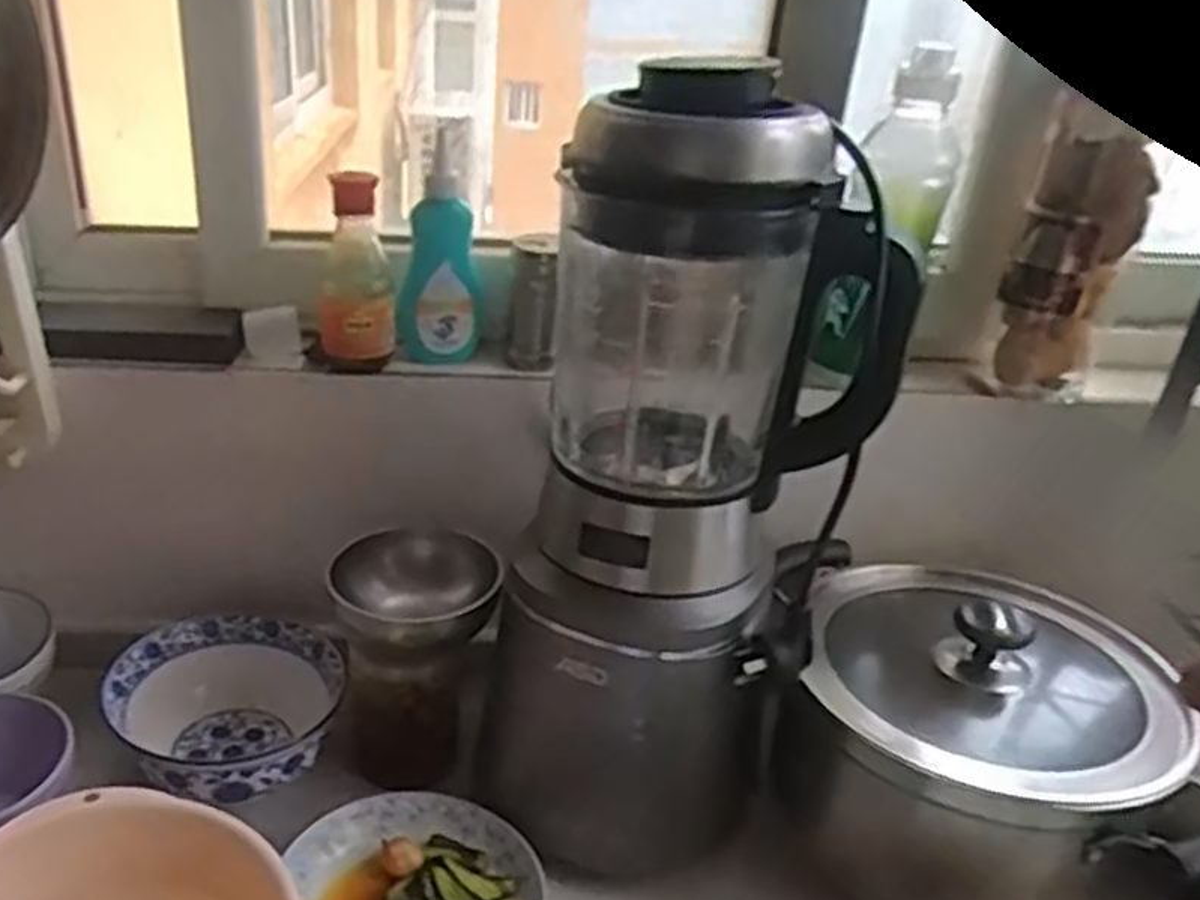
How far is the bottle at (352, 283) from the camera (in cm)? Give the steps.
Edges: (356, 170), (355, 371)
Real size: about 14.4 cm
Size in pixels = sqrt((356 - 355)^2 + (371 - 170)^2) = 201 px
Focal length: about 1000 px
Distance from the camera = focal length * real size / size in pixels = 1000 * 14.4 / 201 = 71.6 cm
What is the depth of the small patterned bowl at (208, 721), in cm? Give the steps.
Edges: (99, 706), (339, 706)
Real size: about 17.8 cm
Size in pixels = 339 - 99 = 240 px
Distance from the camera = focal length * real size / size in pixels = 1000 * 17.8 / 240 = 74.2 cm
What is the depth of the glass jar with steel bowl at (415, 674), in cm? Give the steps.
Edges: (413, 528), (413, 789)
Real size: about 19.3 cm
Size in pixels = 789 - 528 = 261 px
Distance from the camera = focal length * real size / size in pixels = 1000 * 19.3 / 261 = 73.9 cm
